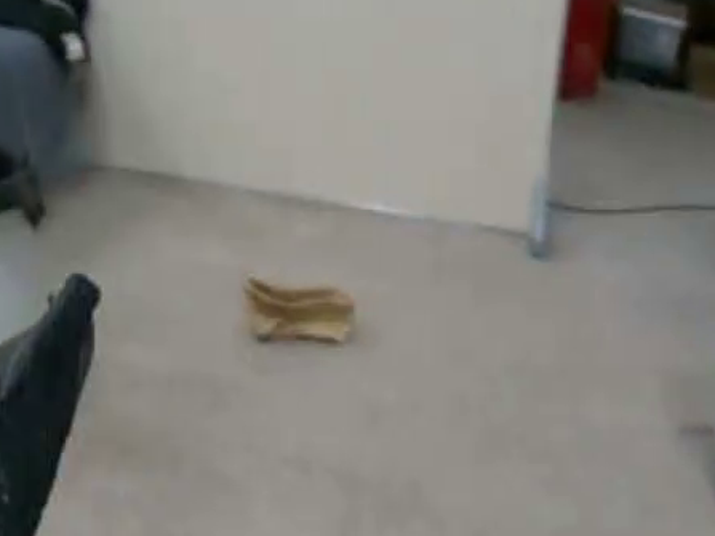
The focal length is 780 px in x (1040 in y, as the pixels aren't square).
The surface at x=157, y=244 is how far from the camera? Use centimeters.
approx. 169.0cm
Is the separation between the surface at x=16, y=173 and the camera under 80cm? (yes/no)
no
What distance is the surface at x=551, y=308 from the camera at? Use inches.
approx. 62.8in
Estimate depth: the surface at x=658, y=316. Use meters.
approx. 1.612m
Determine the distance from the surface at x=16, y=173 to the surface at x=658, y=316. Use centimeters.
approx. 122.7cm
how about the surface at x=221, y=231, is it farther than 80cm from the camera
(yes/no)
yes
